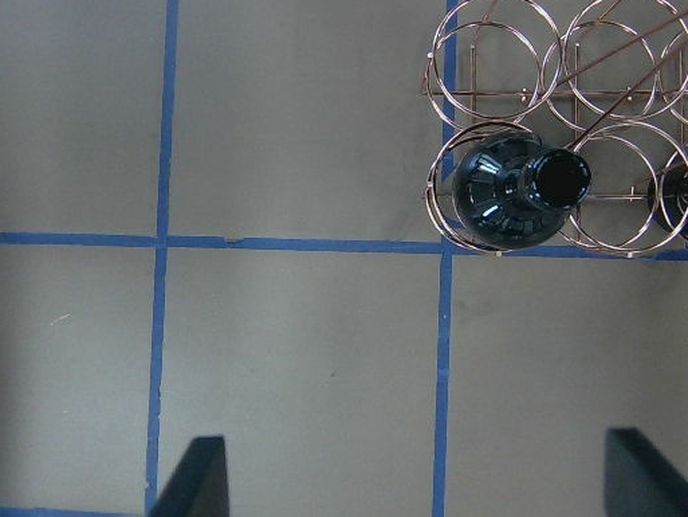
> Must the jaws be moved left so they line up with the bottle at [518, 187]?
no
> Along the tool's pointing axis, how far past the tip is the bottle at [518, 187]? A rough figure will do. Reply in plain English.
Roughly 6 inches.
